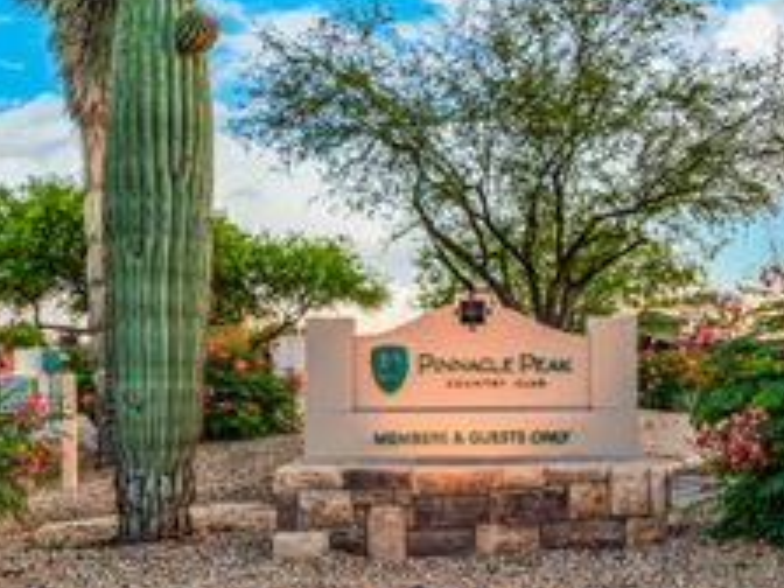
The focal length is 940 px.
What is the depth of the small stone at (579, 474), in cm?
506.2
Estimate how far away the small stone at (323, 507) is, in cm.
496.9
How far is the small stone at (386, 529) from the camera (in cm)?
493.0
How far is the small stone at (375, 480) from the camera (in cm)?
496.9
